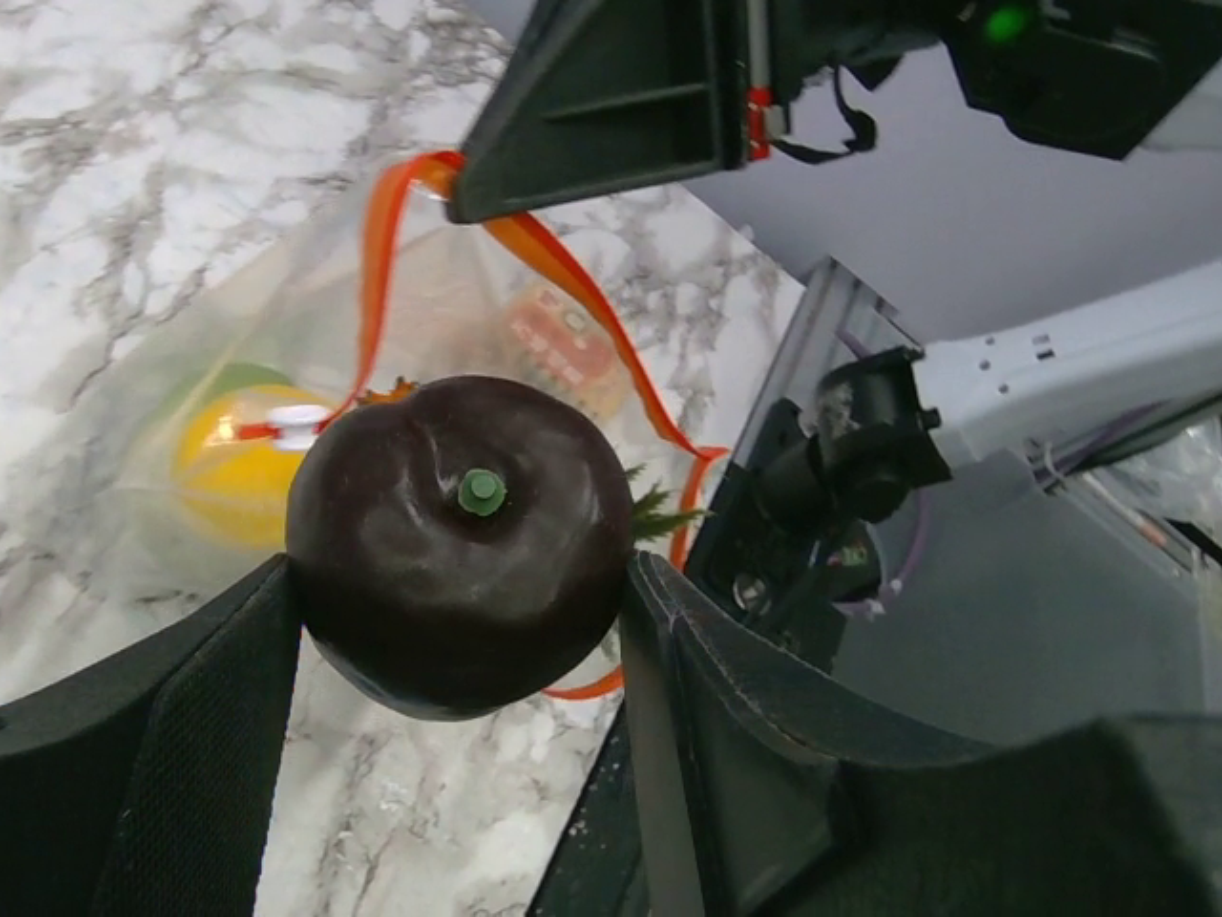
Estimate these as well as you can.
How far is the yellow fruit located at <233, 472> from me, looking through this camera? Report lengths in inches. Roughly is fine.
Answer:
11 inches.
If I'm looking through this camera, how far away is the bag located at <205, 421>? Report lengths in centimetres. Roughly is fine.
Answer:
30 centimetres.
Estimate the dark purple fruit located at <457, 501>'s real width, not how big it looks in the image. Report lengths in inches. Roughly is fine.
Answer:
2 inches.
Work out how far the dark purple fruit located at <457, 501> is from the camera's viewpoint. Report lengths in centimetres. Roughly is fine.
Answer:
13 centimetres.
